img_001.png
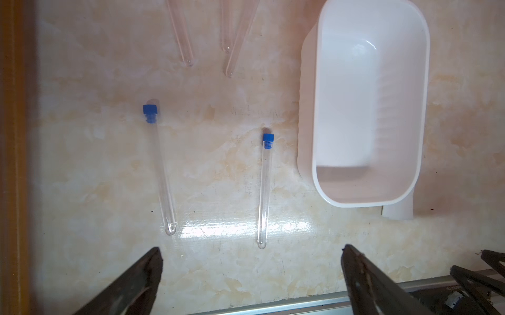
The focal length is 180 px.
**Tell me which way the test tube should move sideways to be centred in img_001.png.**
Right

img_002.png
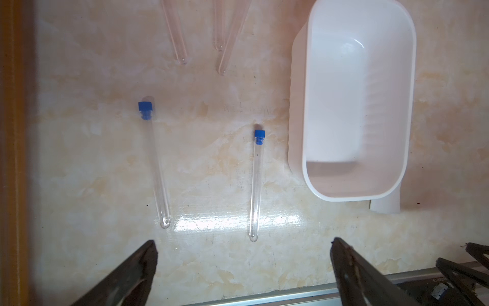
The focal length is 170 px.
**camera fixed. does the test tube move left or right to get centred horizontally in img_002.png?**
Right

